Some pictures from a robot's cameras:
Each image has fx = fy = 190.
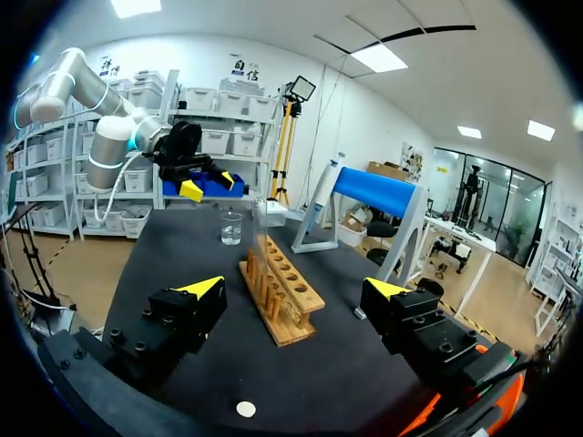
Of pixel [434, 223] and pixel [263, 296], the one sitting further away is pixel [434, 223].
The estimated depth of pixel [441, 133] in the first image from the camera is 384.7 centimetres.
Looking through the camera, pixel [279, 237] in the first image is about 64.6 centimetres away.
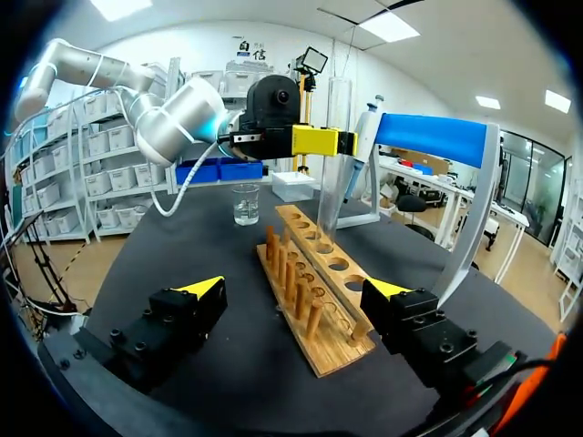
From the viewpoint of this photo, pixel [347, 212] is 53.5 centimetres away.
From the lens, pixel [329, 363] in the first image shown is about 22.3 centimetres away.
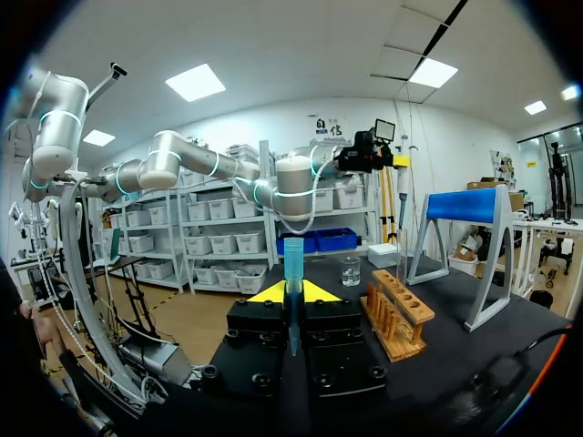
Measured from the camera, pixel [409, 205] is 243.5 centimetres away.
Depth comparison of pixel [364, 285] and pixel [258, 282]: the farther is pixel [258, 282].
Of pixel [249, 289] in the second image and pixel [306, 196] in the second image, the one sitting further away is pixel [306, 196] in the second image.
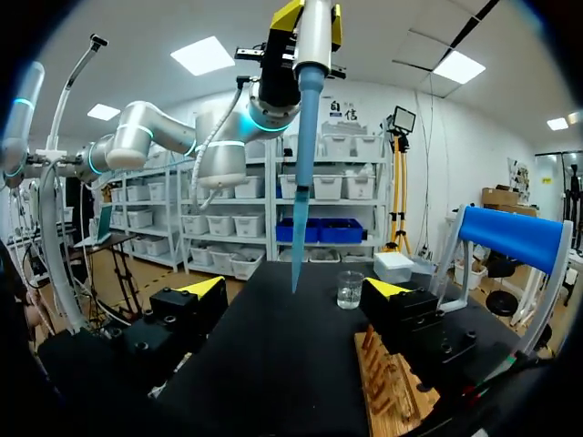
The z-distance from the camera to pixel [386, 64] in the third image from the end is 240.5 centimetres.
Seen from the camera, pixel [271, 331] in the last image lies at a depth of 34.7 centimetres.
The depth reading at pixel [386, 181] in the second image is 311.0 centimetres.
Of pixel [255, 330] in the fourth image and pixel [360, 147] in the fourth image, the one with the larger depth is pixel [360, 147] in the fourth image.
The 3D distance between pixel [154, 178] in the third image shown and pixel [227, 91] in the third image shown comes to 227.3 centimetres.
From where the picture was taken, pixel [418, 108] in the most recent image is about 207.0 centimetres away.
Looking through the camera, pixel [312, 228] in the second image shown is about 25.2 centimetres away.
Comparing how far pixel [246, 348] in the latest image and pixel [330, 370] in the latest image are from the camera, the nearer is pixel [330, 370] in the latest image.
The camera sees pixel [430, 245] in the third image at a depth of 243.7 centimetres.
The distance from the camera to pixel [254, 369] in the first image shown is 20.0 centimetres.
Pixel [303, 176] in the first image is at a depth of 284.0 centimetres.
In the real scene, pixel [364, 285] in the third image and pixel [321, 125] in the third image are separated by 246.5 centimetres, point to point.
